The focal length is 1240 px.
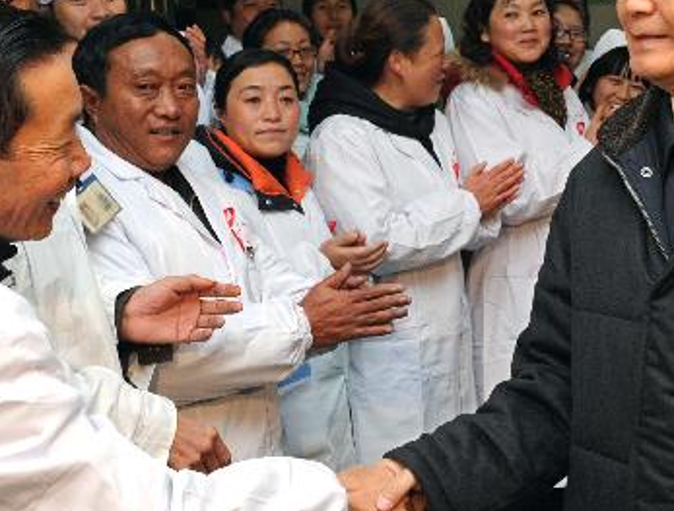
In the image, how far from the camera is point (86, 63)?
2.64 meters

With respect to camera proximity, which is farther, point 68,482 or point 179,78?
point 179,78

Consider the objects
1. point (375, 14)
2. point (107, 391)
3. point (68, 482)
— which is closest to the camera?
point (68, 482)

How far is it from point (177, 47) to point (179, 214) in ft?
1.27

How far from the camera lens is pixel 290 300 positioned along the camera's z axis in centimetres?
252

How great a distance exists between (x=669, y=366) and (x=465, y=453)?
36 cm

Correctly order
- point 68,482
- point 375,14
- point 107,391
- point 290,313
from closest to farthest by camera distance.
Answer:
point 68,482 < point 107,391 < point 290,313 < point 375,14

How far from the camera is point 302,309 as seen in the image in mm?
2484

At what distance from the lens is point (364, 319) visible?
8.47ft

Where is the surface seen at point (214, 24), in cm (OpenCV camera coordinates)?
(-84, -159, 858)

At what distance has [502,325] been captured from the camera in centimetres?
359

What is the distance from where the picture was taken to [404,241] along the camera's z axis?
3.21 m

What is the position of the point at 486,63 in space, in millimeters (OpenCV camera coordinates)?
(456, -587, 3756)

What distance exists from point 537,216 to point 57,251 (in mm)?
1900

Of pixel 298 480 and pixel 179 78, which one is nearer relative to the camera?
pixel 298 480

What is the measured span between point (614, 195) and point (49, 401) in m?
0.78

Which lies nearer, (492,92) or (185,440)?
(185,440)

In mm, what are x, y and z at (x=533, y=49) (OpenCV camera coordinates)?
(593, -623, 3710)

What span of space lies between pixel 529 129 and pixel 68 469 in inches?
97.7

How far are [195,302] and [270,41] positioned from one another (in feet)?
7.20

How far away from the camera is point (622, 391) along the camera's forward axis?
158 cm

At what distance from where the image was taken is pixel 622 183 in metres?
1.66

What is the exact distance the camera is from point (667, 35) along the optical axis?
1.57m
